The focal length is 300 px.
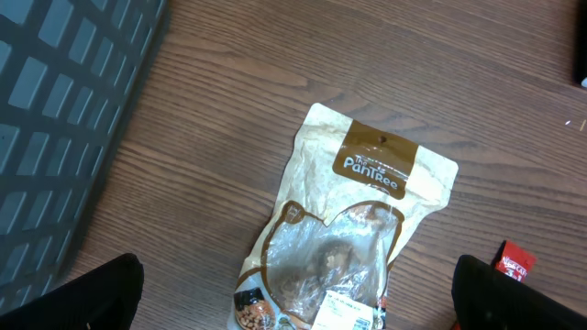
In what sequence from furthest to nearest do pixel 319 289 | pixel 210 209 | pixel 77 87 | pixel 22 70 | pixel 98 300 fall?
pixel 210 209
pixel 319 289
pixel 77 87
pixel 22 70
pixel 98 300

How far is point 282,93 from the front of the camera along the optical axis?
0.303m

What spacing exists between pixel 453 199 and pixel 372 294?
128 millimetres

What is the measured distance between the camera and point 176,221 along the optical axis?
11.30 inches

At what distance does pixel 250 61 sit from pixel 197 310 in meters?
0.249

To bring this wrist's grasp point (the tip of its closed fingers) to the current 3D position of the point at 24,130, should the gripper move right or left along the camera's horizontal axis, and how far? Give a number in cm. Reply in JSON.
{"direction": "left", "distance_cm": 14.2}

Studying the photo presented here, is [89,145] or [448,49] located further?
[448,49]

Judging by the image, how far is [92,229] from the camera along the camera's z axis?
28.3 centimetres

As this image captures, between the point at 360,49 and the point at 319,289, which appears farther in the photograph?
the point at 360,49

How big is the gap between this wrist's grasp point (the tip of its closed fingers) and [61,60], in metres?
0.173

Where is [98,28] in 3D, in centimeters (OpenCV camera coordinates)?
(-12.2, -8.6, 18.4)

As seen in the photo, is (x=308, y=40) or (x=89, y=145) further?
(x=308, y=40)

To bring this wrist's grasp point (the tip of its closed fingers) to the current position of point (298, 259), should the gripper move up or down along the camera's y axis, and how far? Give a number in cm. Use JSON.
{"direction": "down", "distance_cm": 5.3}

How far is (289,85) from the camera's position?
304mm

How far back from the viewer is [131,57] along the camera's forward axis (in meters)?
0.236

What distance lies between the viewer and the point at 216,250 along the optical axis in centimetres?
28.6

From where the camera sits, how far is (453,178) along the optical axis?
0.286m

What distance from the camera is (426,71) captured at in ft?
1.023

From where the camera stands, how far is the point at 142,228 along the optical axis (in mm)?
285

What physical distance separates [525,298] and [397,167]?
0.711 feet

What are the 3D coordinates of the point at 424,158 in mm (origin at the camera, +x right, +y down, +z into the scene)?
(125, -7, 287)

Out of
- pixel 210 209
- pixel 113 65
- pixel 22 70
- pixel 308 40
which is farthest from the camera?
pixel 308 40

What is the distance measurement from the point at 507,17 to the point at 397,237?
26.9 centimetres

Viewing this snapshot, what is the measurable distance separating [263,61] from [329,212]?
0.165 m

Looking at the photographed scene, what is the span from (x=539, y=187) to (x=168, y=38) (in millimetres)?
412

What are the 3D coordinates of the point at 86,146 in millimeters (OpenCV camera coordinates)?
(-152, -14, 216)

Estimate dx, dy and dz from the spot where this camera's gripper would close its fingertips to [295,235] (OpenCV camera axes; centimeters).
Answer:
(0.2, 3.1, 18.5)
